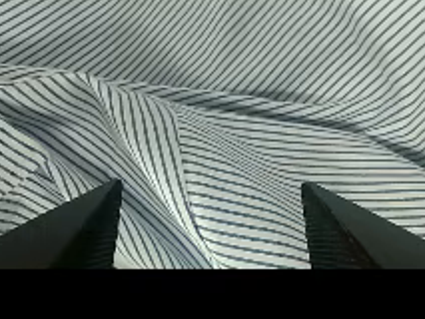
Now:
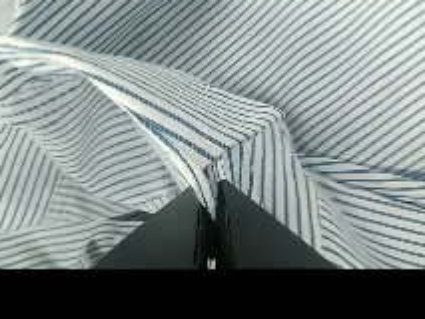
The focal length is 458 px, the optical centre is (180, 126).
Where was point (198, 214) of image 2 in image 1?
on the gripper
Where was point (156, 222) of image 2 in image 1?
on the gripper
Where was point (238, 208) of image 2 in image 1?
on the gripper
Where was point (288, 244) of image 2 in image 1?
on the gripper
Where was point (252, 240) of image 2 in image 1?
on the gripper
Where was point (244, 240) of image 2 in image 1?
on the gripper
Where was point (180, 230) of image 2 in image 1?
on the gripper
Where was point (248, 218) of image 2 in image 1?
on the gripper
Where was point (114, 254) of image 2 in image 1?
on the gripper
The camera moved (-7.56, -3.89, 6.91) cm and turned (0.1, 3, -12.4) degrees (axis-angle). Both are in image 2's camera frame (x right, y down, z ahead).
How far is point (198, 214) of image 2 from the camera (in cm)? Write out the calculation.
Same point in image 1: it moves with the camera, so can't triangulate
Depth by eye ~ 13.5 cm
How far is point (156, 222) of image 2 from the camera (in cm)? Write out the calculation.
Same point in image 1: it moves with the camera, so can't triangulate
Depth by eye ~ 12.6 cm
